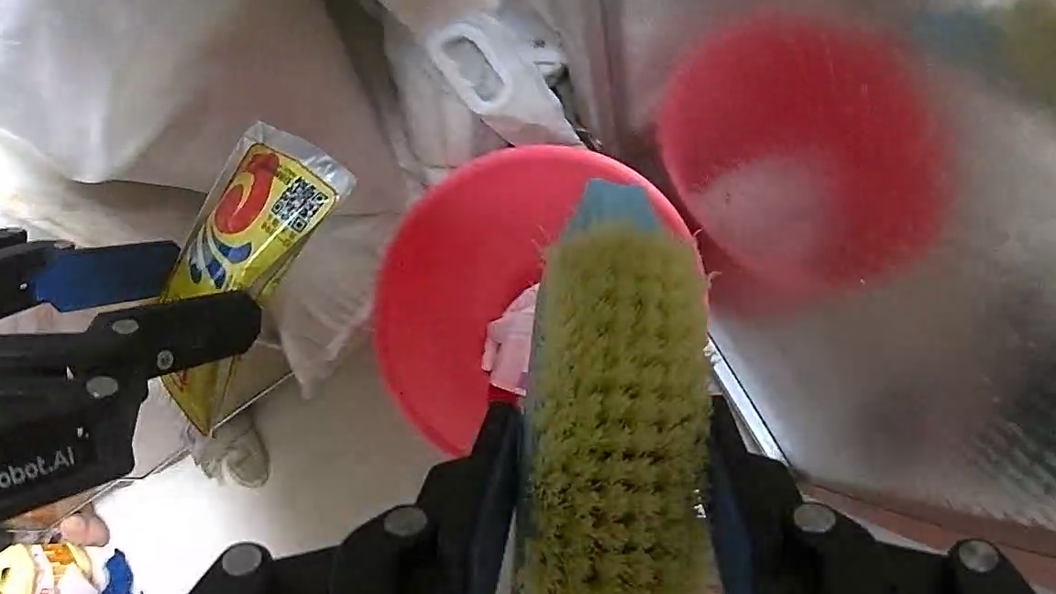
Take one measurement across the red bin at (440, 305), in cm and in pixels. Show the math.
Real size ≈ 20.7 cm
Edges: (383, 379), (618, 163)
Size in the image = √((618 - 383)² + (379 - 163)²) = 319 px
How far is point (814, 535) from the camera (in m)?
0.068
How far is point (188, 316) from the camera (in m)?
0.109
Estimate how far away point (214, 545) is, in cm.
55.5
